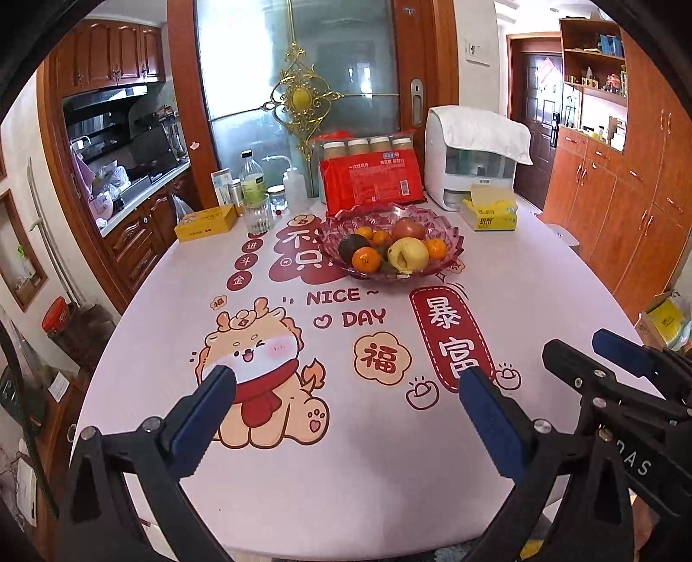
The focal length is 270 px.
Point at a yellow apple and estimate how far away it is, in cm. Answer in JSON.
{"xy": [408, 254], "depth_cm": 42.2}
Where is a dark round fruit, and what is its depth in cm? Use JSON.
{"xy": [351, 245], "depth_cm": 44.8}
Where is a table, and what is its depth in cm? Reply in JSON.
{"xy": [541, 311], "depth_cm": 39.1}
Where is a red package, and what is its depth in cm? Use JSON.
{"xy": [372, 184], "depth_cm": 64.9}
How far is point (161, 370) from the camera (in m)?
0.356
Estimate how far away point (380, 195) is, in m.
0.666
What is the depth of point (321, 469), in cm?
25.1
